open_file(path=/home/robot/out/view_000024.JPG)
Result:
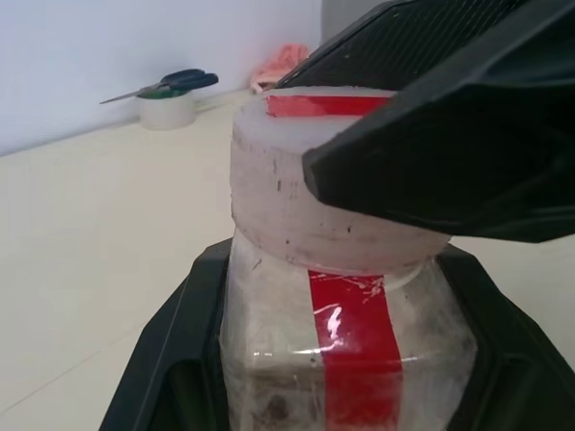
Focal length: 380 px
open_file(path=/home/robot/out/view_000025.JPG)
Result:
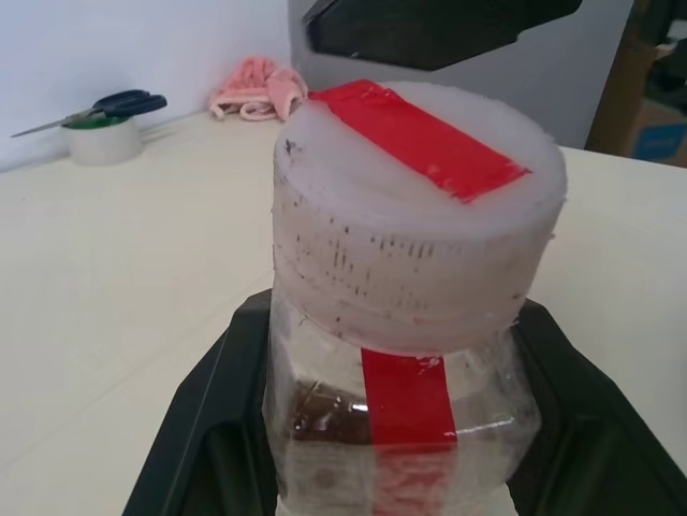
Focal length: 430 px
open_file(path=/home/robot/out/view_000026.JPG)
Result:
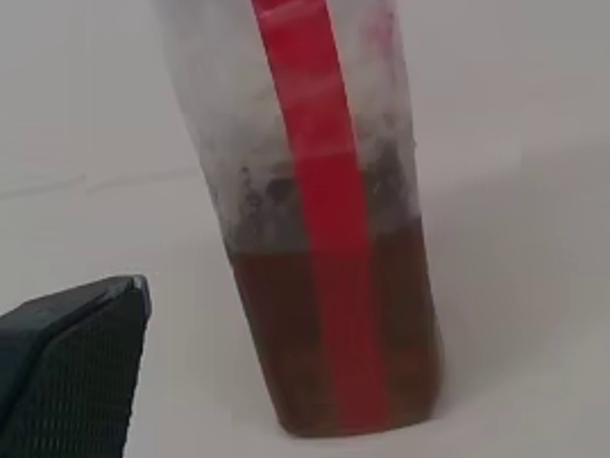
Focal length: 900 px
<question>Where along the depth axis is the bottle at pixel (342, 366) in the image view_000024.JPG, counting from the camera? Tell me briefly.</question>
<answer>Close to 2.1 inches.</answer>
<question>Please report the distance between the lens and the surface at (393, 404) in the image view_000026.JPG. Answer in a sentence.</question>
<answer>The camera is 8.3 inches from the surface at (393, 404) in the image view_000026.JPG.</answer>
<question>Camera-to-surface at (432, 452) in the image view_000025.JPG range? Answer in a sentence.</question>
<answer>I'd say 2.3 inches.</answer>
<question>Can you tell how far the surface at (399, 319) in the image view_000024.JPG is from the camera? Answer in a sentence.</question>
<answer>The surface at (399, 319) in the image view_000024.JPG sits about 2.3 inches away.</answer>
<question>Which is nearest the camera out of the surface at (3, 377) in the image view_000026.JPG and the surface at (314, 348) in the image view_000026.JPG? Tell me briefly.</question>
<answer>the surface at (3, 377) in the image view_000026.JPG</answer>
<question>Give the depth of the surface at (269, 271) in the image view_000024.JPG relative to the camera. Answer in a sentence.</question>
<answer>The surface at (269, 271) in the image view_000024.JPG sits about 2.5 inches away.</answer>
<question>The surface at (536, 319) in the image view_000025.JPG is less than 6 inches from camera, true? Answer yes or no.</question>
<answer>yes</answer>
